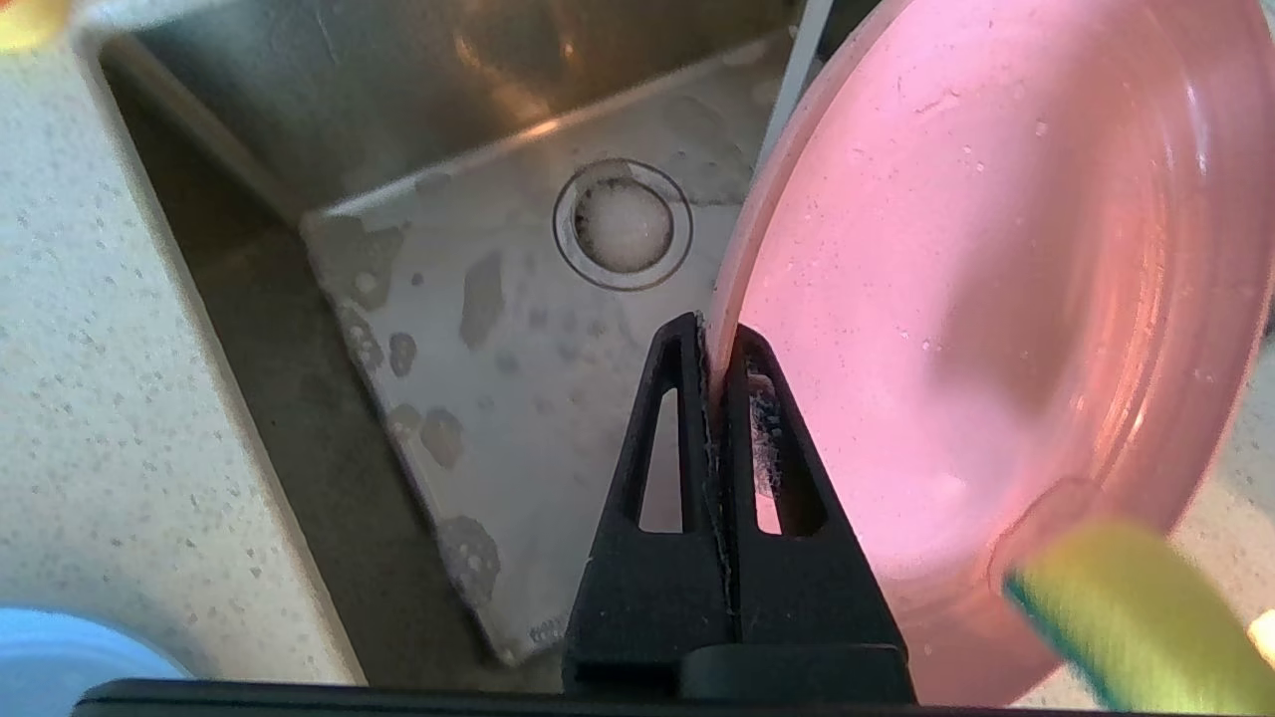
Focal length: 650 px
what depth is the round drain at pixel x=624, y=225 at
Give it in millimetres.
approximately 549 mm
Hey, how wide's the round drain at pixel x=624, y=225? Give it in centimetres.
approximately 11.5 cm
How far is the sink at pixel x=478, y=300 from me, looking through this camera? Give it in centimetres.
approximately 51.5 cm
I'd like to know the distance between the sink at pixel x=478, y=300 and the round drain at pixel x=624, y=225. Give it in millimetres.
approximately 137 mm
